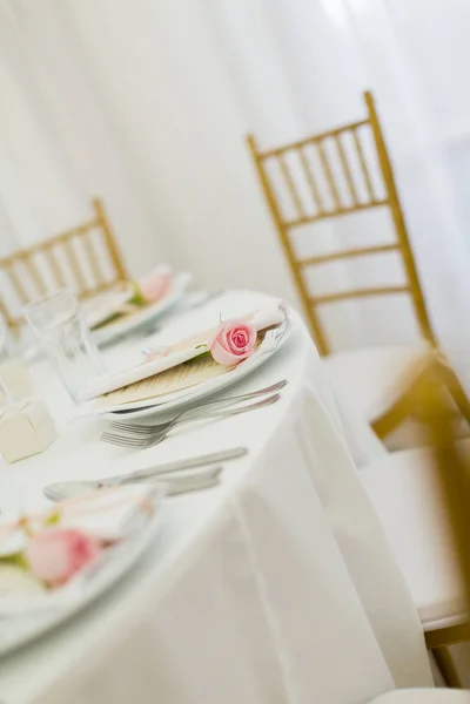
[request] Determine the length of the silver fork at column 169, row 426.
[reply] I make the silver fork at column 169, row 426 about 0.2 m.
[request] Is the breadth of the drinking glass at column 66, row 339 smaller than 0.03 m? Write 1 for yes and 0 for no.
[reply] 0
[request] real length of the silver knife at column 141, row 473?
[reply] I'd say 0.2 m.
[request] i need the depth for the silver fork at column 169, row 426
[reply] That's 1.4 m.
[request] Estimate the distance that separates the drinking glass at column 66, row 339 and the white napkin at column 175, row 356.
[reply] Straight line: 0.2 m.
